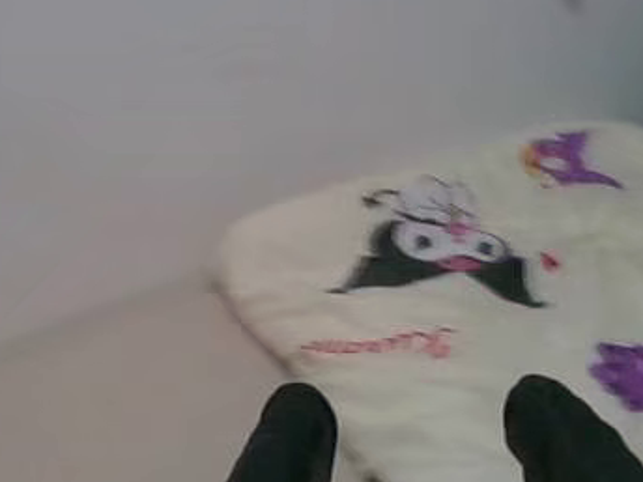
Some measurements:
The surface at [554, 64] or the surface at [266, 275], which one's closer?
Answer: the surface at [266, 275]
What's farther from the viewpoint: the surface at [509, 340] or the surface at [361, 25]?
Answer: the surface at [361, 25]
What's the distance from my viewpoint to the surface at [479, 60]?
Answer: around 37.2 inches
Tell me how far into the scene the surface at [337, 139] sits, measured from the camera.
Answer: around 35.9 inches
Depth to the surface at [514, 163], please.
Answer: around 37.0 inches
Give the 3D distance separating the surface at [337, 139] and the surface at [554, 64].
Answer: around 12.3 inches
